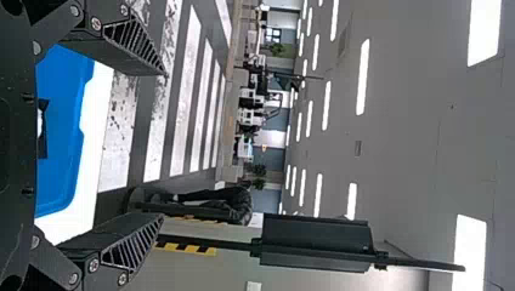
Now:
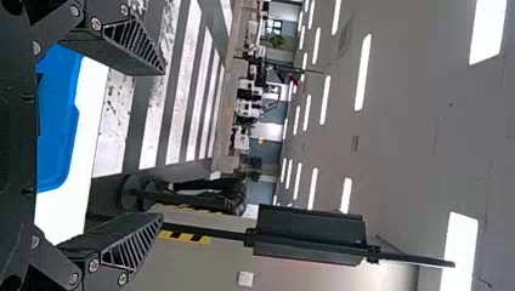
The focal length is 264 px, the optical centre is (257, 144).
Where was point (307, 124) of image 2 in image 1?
[310, 130]
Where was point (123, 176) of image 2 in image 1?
[128, 189]
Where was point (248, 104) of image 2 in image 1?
[250, 113]
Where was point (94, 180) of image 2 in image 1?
[99, 194]
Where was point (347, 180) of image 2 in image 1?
[353, 185]
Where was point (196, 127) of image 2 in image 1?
[199, 138]
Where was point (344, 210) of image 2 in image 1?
[350, 216]
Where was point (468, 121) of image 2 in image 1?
[470, 122]
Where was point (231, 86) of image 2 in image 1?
[232, 96]
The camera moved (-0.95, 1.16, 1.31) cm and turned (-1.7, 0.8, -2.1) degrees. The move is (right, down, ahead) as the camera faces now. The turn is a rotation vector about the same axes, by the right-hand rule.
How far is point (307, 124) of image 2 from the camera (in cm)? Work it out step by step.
Same point in image 1: (310, 130)
Lens distortion: small
Without the rotation = (310, 130) rotated by (1.7, -0.8, 2.1) degrees = (307, 124)
Shift in x = 307 - 307 = 0 px, too small to triangulate
Estimated depth ≈ 839.4 cm
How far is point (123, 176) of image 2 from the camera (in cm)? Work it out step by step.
Same point in image 1: (128, 189)
Lens distortion: small
Without the rotation = (128, 189) rotated by (1.7, -0.8, 2.1) degrees = (123, 176)
Shift in x = 123 - 123 = 0 px, too small to triangulate
Estimated depth ≈ 224.6 cm
